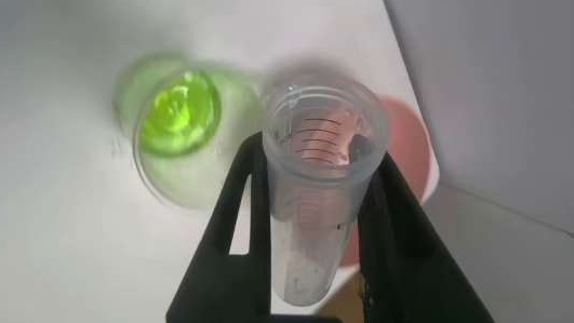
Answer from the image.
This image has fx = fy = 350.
If you measured straight from the spot at (562, 54) to the spot at (455, 75) with a ruler, what would you get in m? Number only.
0.092
Is the spot at (517, 120) or is the spot at (152, 175) the farther one from the camera?
spot at (517, 120)
Does the spot at (562, 54) or the spot at (369, 69) sit farther from the camera?
spot at (369, 69)
depth of the spot at (455, 75)
Use m. Number only.
0.329
How far is the spot at (406, 109) from where the picture was taken in m? Number only.
0.289
